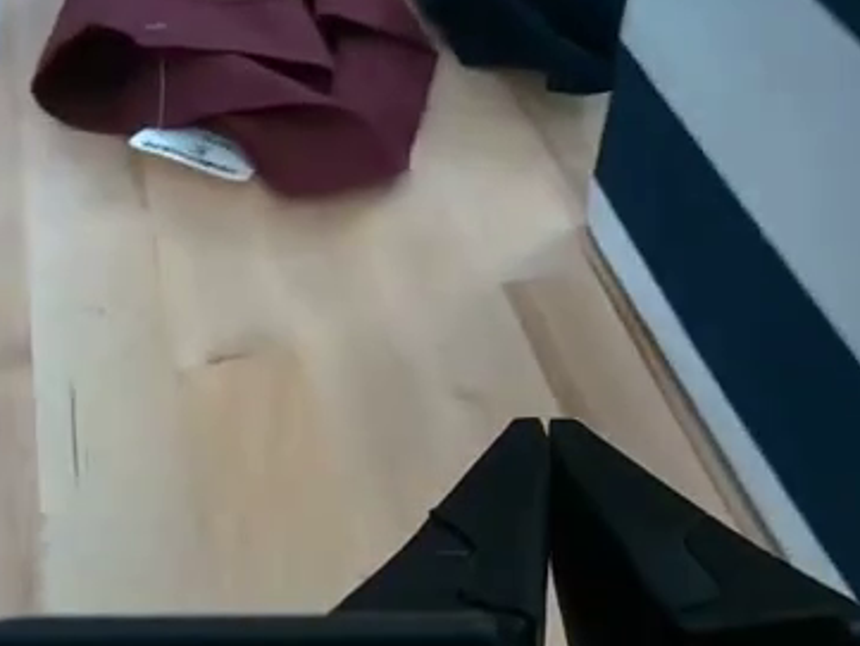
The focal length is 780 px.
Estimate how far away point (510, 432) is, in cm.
9.9
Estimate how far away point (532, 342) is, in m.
0.316
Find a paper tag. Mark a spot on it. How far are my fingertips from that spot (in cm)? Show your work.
Where the fingertips would meet: at (566, 464), depth ≈ 10.9 cm
Paper tag: at (189, 151), depth ≈ 33.2 cm
Forward = object depth - fingertip depth = 33.2 - 10.9 = 22.3 cm
Right of the fingertips ≈ -14.0 cm
Down from the fingertips ≈ -9.6 cm
Distance = √(forward² + right² + down²) = √(22.3² + (-14.0)² + (-9.6)²) = 28.0 cm
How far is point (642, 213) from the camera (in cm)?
31.0
